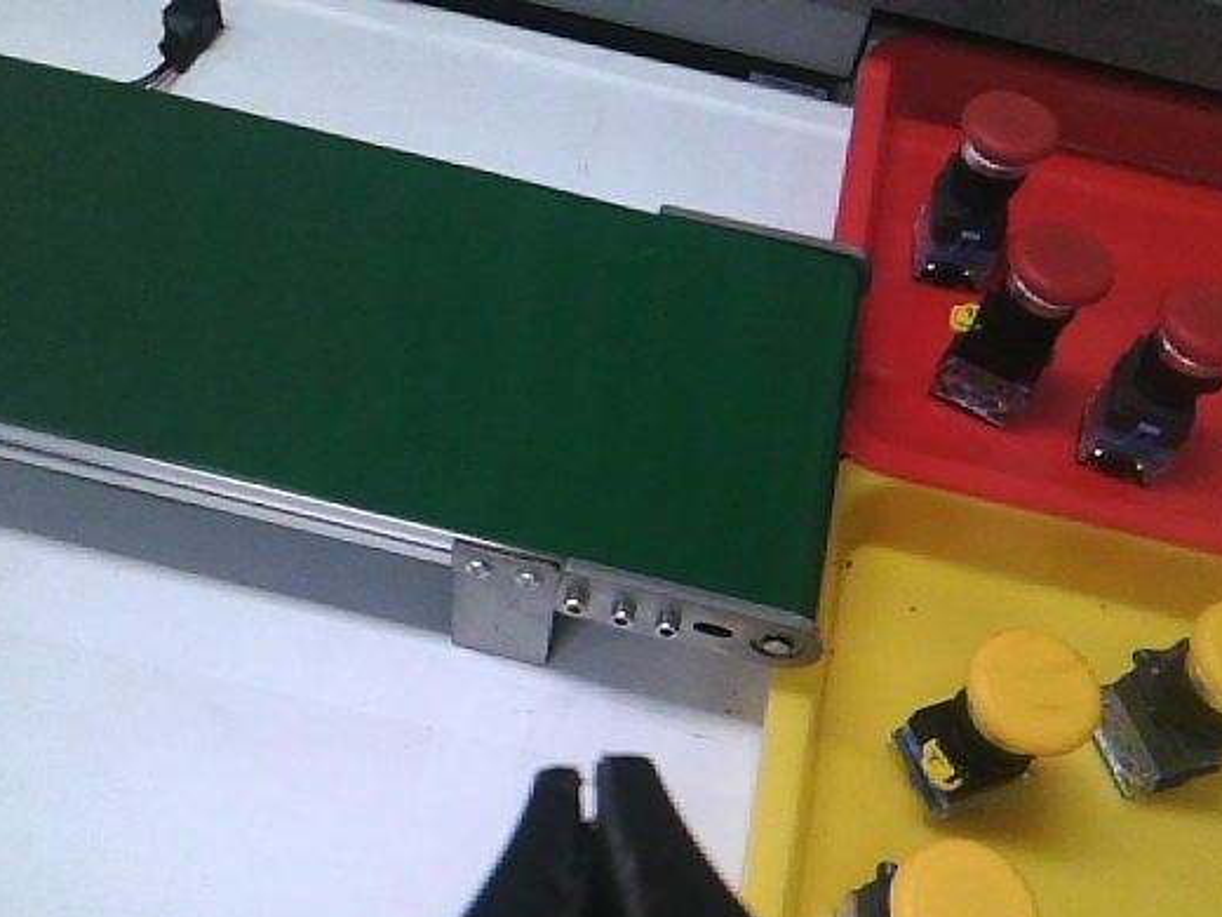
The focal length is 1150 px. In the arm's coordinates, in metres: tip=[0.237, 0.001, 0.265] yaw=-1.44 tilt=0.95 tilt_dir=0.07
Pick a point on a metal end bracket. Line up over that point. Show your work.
Metal end bracket: at (511, 600)
Going straight down, the gripper lands: below the image
Gap right in the image ≈ -0.011 m
Gap up in the image ≈ 0.149 m
Image right, in the arm's axes = (cos(yaw), sin(yaw)) = (cos(-1.44), sin(-1.44)) = (0.130, -0.991)
Image up, in the arm's axes = (-sin(yaw), cos(yaw)) = (0.991, 0.130)
Move = gap right · image right + gap up · image up = -0.011 · (0.130, -0.991) + 0.149 · (0.991, 0.130) = (0.146, 0.030) m
New position = tip + move = (0.237, 0.001) + (0.146, 0.030) = (0.383, 0.031) m
Distance to move = √(0.146² + 0.030²) = 0.149 m
Lined up to begin with (within 0.02 m)? 0.149 ≥ 0.02, so no
